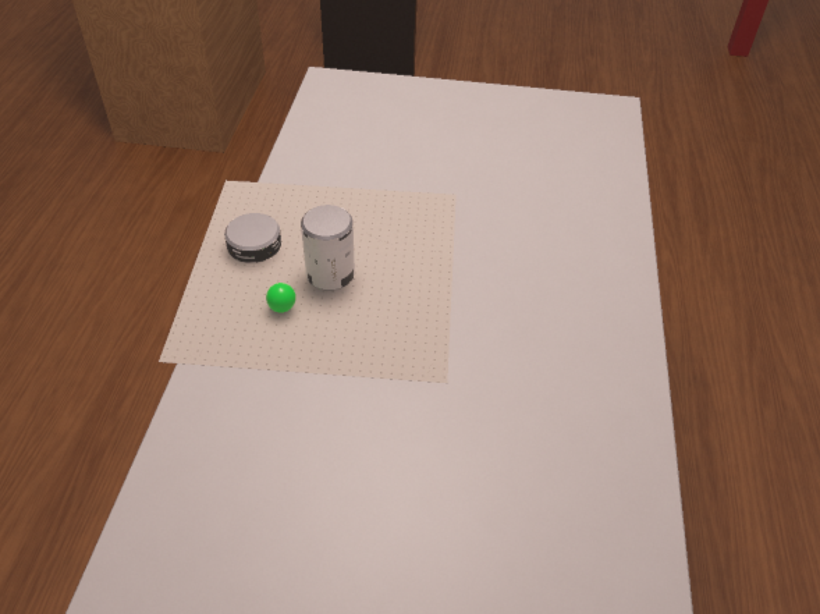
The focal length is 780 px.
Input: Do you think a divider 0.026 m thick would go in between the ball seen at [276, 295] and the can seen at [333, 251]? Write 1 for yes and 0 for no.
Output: 1
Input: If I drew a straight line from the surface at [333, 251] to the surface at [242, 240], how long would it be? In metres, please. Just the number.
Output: 0.168
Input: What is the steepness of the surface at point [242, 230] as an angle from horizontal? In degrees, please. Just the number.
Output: 0
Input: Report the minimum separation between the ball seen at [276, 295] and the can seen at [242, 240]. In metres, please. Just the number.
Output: 0.078
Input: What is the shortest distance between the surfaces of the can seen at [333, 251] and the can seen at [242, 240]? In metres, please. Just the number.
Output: 0.058
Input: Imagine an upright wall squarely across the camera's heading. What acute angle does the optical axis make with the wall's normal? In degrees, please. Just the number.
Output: 48
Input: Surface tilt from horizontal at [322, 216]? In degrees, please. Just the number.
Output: 0
